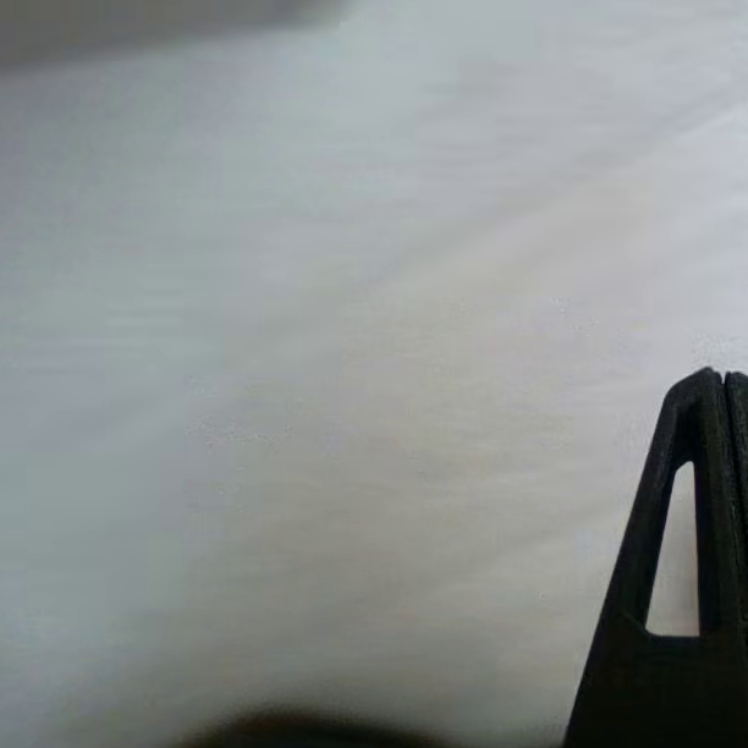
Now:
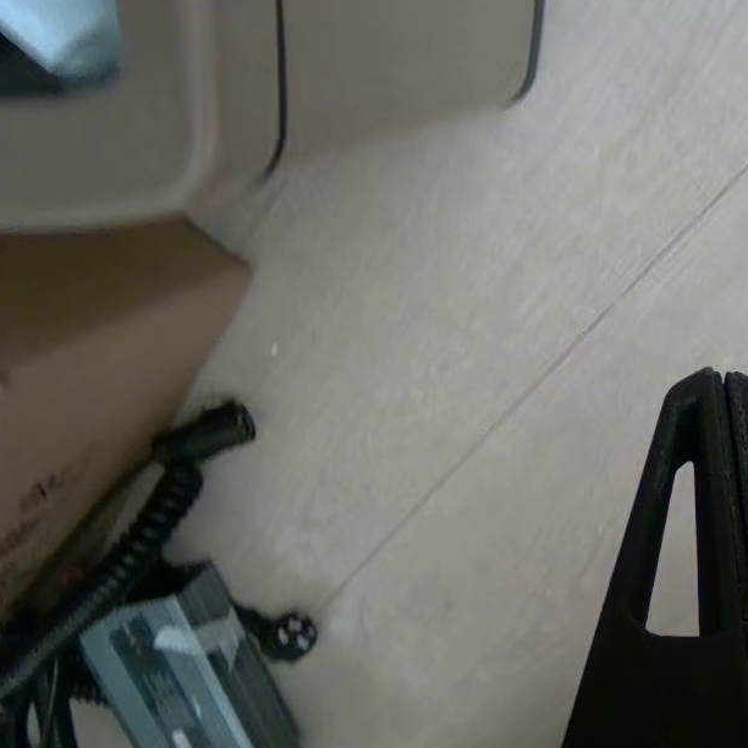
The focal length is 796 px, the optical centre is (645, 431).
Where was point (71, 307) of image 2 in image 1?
out of view
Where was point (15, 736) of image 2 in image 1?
out of view
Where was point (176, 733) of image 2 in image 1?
out of view
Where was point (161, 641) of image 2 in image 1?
out of view
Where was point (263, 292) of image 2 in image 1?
out of view
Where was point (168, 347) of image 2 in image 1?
out of view
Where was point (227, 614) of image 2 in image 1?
out of view
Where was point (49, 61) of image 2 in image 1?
out of view
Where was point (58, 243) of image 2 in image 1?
out of view
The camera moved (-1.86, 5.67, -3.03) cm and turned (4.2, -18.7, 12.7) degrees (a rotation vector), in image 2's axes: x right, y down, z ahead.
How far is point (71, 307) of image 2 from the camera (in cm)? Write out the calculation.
Match in image 1: out of view, so can't triangulate
Depth ≈ 40.7 cm
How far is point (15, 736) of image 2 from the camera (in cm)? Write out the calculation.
Match in image 1: out of view, so can't triangulate
Depth ≈ 66.7 cm
